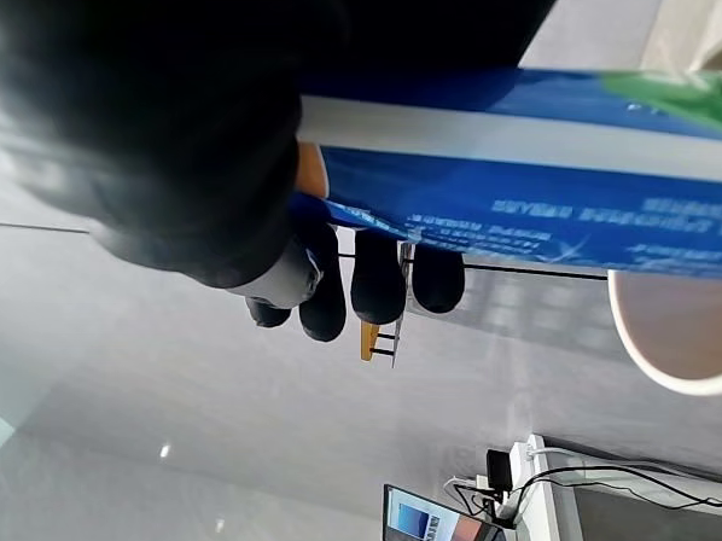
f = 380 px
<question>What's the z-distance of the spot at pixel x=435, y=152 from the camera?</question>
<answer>0.079m</answer>
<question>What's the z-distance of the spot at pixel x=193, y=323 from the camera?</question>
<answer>0.754m</answer>
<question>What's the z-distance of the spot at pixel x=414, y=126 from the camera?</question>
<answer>0.078m</answer>
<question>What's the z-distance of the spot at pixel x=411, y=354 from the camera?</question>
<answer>0.688m</answer>
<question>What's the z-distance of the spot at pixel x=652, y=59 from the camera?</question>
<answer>0.363m</answer>
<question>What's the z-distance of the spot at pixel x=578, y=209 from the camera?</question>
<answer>0.081m</answer>
